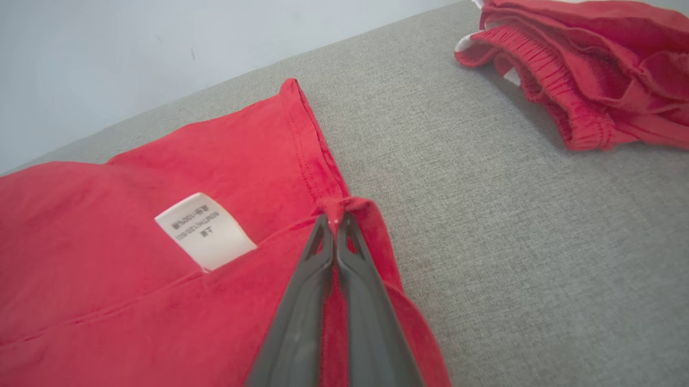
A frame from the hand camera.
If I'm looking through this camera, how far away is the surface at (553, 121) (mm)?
160 millimetres

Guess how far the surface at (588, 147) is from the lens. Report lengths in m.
0.134 metres

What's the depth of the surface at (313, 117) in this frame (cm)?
20.4 centimetres

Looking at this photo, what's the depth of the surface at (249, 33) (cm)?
41.6 centimetres

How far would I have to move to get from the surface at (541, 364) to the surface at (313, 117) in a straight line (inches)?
7.7 inches

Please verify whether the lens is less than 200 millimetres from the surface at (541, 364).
yes

